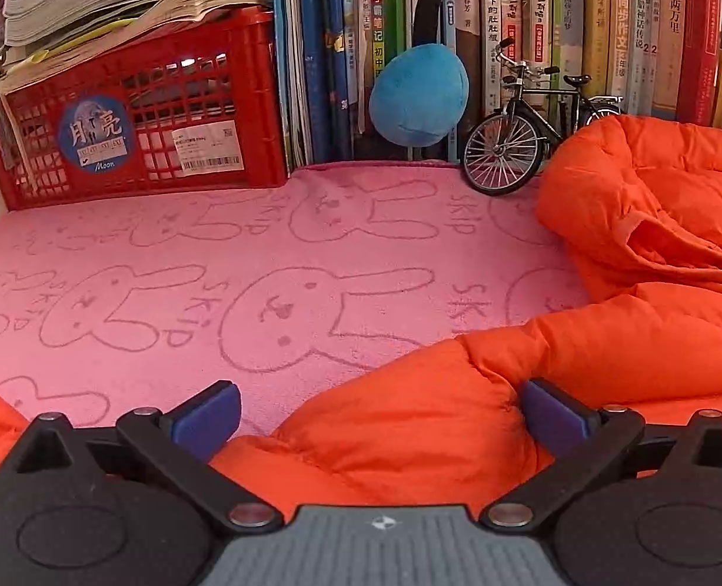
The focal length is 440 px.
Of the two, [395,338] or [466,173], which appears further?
[466,173]

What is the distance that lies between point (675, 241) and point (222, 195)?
0.990ft

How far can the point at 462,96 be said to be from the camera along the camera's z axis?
278 mm

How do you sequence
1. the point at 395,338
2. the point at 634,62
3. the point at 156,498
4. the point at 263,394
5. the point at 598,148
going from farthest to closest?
the point at 634,62, the point at 598,148, the point at 395,338, the point at 263,394, the point at 156,498

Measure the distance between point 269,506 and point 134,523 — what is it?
2.2cm

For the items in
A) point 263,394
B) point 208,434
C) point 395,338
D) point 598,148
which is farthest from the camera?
point 598,148

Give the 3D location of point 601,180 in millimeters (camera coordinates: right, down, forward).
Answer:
(107, -50, 170)

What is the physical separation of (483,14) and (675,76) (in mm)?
173

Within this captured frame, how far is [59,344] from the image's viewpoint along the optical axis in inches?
7.83

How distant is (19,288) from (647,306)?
1.209 ft

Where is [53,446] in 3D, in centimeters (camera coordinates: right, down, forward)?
(-6.9, 3.4, 7.6)

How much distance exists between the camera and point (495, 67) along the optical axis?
0.964ft

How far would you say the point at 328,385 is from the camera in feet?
0.554

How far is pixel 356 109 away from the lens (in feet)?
1.005

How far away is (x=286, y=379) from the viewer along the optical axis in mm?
173

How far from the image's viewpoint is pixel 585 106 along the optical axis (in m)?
0.290

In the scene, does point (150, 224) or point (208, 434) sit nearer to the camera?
point (208, 434)

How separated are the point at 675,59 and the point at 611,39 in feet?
0.194

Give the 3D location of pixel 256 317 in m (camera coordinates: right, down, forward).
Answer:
(-0.050, 0.012, 0.206)

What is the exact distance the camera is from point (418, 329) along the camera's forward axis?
0.191 m

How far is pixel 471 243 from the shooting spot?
24.3cm

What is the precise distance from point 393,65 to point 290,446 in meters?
0.249

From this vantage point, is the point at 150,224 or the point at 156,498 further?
the point at 150,224
